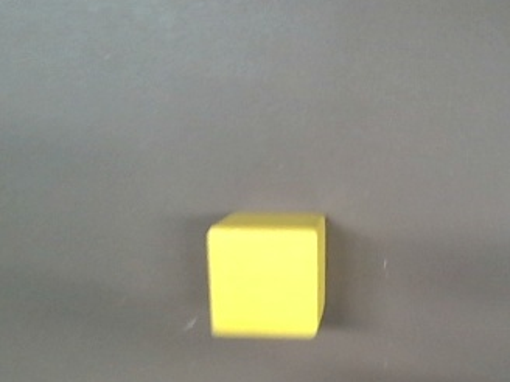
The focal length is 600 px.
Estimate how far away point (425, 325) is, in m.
0.321
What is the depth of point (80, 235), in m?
0.320
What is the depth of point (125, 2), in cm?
29.1
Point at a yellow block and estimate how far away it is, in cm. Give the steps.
Location: (265, 255)
Edges: (209, 275), (324, 275)
Apparent size = 324 - 209 = 115 px
Actual size: about 5.1 cm
Distance = focal length * actual size / apparent size = 600 * 5.1 / 115 = 26.6 cm
